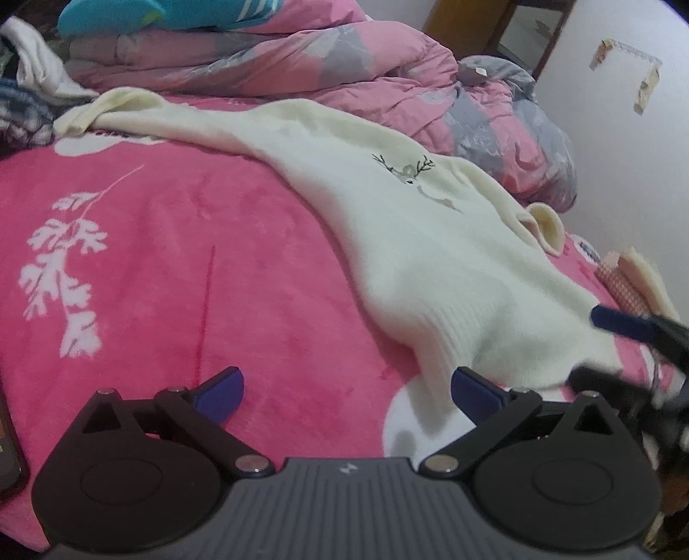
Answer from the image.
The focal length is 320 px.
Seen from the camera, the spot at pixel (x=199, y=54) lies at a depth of 43.3 cm.
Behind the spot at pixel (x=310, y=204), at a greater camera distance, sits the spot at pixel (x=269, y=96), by 25.7 cm.
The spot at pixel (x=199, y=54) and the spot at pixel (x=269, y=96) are 18.1 cm apart.
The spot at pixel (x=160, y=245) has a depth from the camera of 19.5 cm.
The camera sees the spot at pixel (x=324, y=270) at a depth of 24.3 cm.
